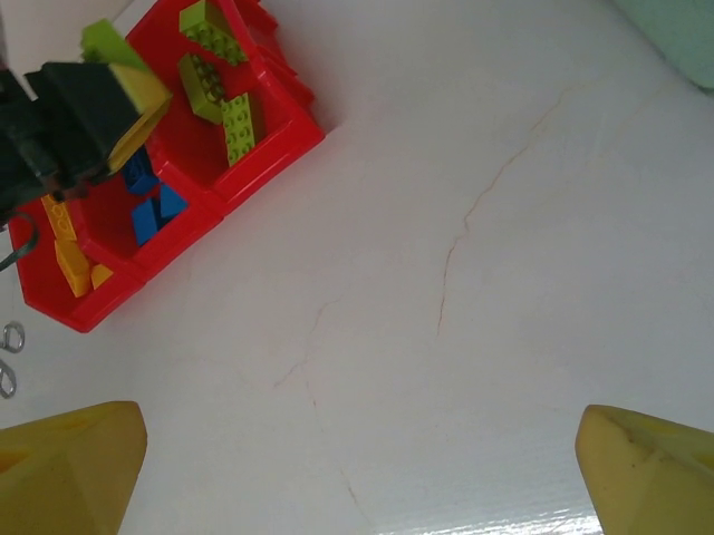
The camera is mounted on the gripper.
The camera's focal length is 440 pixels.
Find the depth of the point at (418, 123). Answer in metres. Answer in JSON. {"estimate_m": 0.331}
Could you estimate how far the point at (625, 18) is from the camera in metres? Answer in JSON. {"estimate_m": 0.268}
Say how much deeper the point at (372, 412) sits than the point at (667, 18). Answer in metres. Answer in JSON. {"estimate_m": 0.098}
